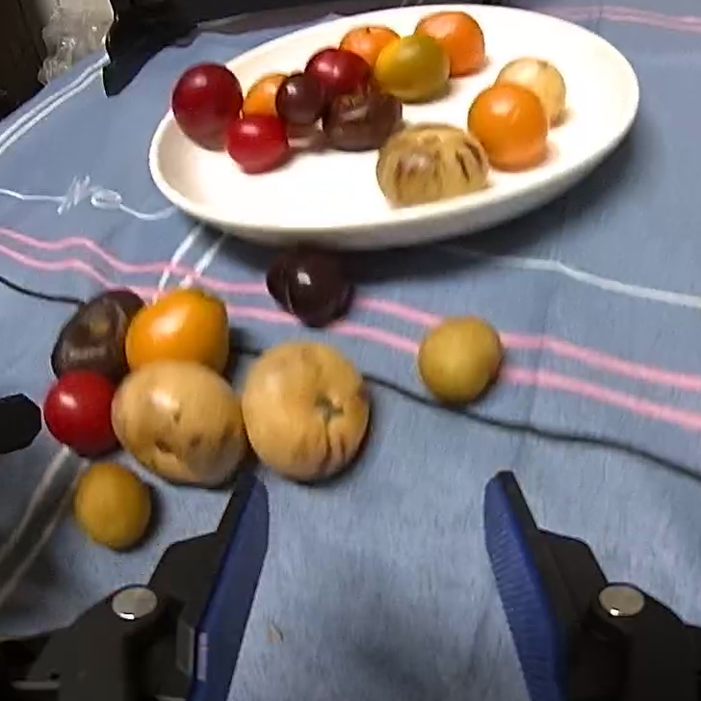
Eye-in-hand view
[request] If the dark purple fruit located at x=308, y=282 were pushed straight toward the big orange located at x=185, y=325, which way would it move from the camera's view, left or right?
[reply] Left
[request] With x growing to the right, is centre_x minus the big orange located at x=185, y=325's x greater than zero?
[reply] Yes
